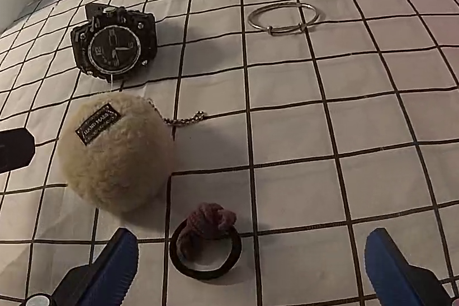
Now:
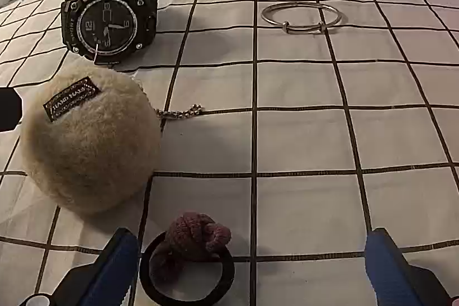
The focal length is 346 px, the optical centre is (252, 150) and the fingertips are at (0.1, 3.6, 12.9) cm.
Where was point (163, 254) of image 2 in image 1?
[186, 236]
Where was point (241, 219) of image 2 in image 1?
[244, 203]
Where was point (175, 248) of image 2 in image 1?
[195, 231]
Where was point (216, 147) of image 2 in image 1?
[219, 146]
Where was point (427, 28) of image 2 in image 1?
[399, 15]
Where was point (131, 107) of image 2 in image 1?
[148, 126]
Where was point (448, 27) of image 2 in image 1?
[419, 11]
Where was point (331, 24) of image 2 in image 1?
[310, 22]
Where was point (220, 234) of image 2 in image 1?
[228, 218]
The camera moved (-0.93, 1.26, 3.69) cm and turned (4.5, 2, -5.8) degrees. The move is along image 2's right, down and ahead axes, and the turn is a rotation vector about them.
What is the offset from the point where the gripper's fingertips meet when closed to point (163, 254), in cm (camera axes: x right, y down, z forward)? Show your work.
Match in image 1: (186, 236)
Lens distortion: small
Corrected for the turn = (186, 236) rotated by (-4.5, -2, 5.8) degrees = (162, 258)
Disparity in y = 258 - 254 = 4 px, too small to triangulate
Depth by eye: about 12.0 cm
Right of the camera: about -3.3 cm
Down from the camera: about 3.8 cm
Offset = (right, down, depth) - fingertips = (-3.3, 3.8, 12.0) - (0.1, 3.6, 12.9) = (-3.4, 0.2, -0.9) cm
Would closing now pinch that exact spot? maybe
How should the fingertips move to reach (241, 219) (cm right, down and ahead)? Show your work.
Match in image 1: (244, 203)
Lens distortion: small
Corrected for the turn = (244, 203) rotated by (-4.5, -2, 5.8) degrees = (225, 230)
Disparity in x = 225 - 241 = -16 px
Pixels from centre = 225 - 252 = -27 px
Depth = (focal length * move right - pixels from centre * move ahead) / disparity = (346 * (-0.93) - (-27) * 3.69) / (-16) = (-321.78 - (-99.63)) / (-16) = -222.15 / (-16) = 13.9 cm
Right of the camera = (x - centre x) * depth / focal length = (241 - 252) * 13.9 / 346 = -0.4 cm
Down from the camera = (y - centre y) * depth / focal length = (219 - 150) * 13.9 / 346 = 2.8 cm
Offset = (right, down, depth) - fingertips = (-0.4, 2.8, 13.9) - (0.1, 3.6, 12.9) = (-0.5, -0.8, 1.0) cm
Would closing now pinch that exact spot? maybe
